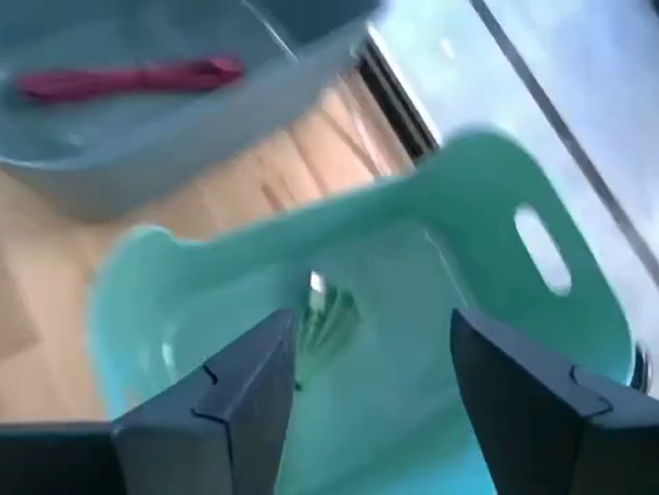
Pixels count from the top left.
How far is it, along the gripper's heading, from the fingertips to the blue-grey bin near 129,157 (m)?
around 0.128 meters
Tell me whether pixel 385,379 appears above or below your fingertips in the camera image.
below
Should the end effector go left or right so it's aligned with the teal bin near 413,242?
right
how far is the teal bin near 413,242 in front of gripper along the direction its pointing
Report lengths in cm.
around 25.2 centimeters
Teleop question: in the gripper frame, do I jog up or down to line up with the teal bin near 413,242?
down
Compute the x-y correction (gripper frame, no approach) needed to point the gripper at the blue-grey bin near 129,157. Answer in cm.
left 11.6 centimeters, up 2.0 centimeters
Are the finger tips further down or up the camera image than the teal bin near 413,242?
down
